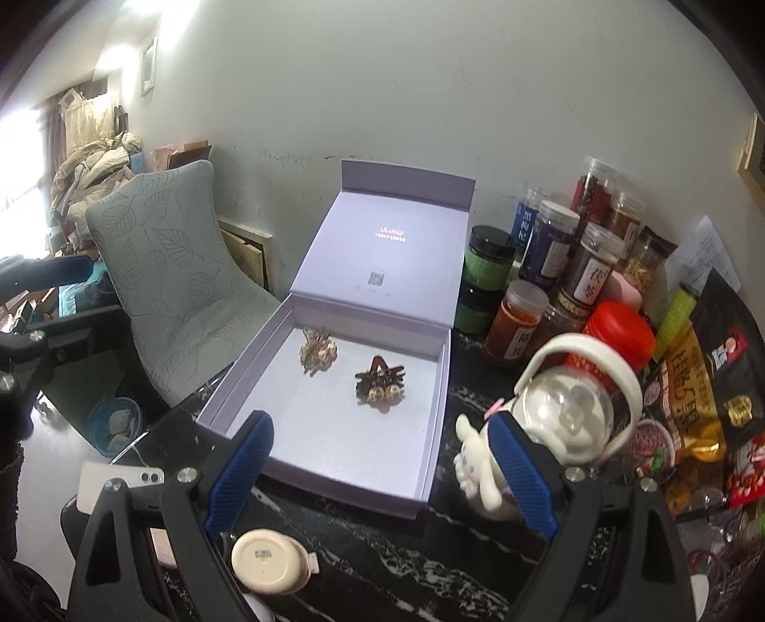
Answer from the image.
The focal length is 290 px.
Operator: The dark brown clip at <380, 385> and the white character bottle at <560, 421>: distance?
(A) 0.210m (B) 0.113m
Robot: (A) 0.210m
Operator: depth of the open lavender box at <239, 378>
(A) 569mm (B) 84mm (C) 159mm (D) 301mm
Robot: (D) 301mm
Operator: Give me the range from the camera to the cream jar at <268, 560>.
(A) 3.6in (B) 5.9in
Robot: (B) 5.9in
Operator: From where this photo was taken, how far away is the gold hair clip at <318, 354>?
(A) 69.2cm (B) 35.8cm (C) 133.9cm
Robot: (B) 35.8cm
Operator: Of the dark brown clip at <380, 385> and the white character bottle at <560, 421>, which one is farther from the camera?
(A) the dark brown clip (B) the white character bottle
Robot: (A) the dark brown clip
